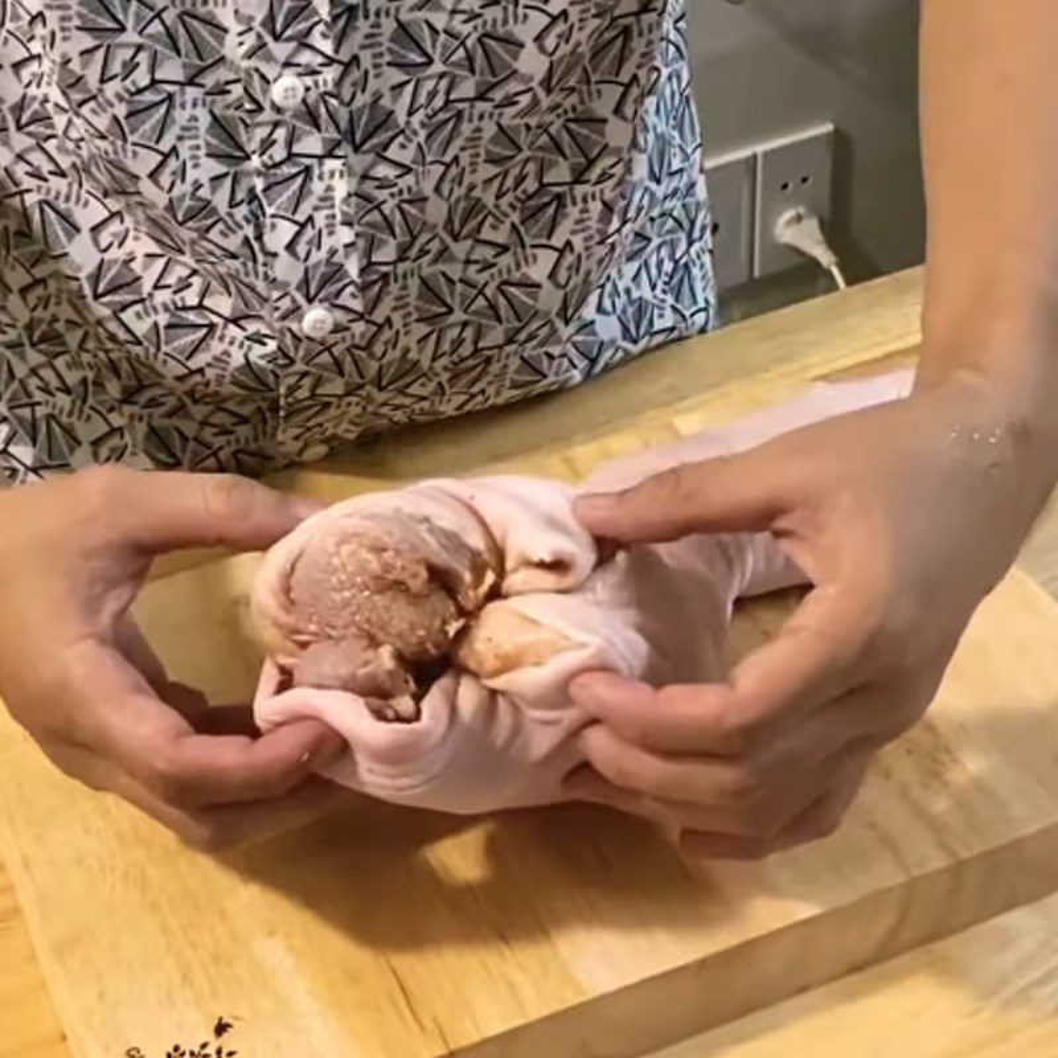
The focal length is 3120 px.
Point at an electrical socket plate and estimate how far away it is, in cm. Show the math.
Pixel: (790, 191)
Edges: (759, 278), (816, 126)
Span in the image = √((816 − 759)² + (278 − 126)²) = 162 px
True span ≈ 9.5 cm
Depth = focal length × true span ÷ span in the image = 3120 × 9.5 ÷ 162 = 183.0 cm
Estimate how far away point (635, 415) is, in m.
1.272
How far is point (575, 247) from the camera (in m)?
1.252
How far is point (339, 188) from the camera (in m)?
1.161
